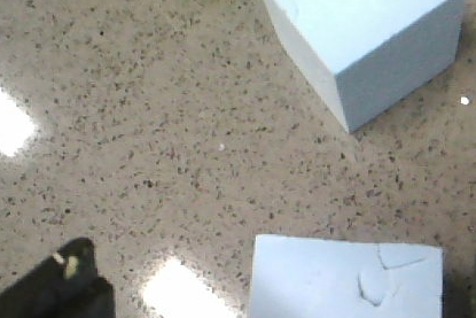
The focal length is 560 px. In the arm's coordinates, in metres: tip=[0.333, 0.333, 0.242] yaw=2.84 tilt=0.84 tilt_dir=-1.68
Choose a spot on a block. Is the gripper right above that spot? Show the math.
Block: pixel (366, 6)
Where the gripper would land: (333, 314)
Gap right in the picture ≈ 0.019 m
Gap up in the picture ≈ 0.108 m
Picture right, in the arm's axes = (cos(yaw), sin(yaw)) = (cos(2.84), sin(2.84)) = (-0.955, 0.297)
Picture up, in the arm's axes = (-sin(yaw), cos(yaw)) = (-0.297, -0.955)
Move = gap right × picture right + gap up × picture up = 0.019 × (-0.955, 0.297) + 0.108 × (-0.297, -0.955) = (-0.050, -0.097) m
New position = tip + move = (0.333, 0.333) + (-0.050, -0.097) = (0.283, 0.236) m
Length of the move = √((-0.050)² + (-0.097)²) = 0.109 m
Lined up (within 0.02 m)? 0.109 ≥ 0.02, so no
